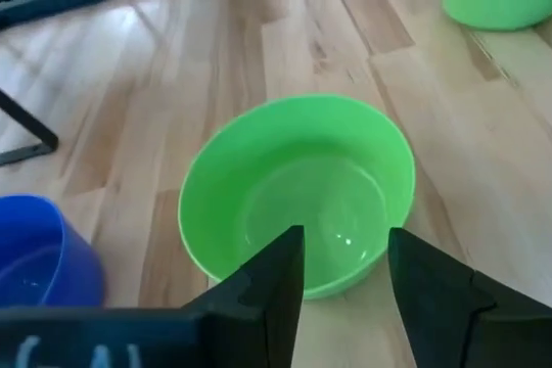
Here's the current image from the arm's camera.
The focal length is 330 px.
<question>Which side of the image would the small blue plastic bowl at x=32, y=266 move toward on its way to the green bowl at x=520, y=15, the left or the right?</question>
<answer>Right</answer>
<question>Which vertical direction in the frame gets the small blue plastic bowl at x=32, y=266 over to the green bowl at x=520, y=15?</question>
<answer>Up</answer>
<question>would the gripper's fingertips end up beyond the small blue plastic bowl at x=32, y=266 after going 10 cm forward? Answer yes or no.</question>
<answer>Yes</answer>
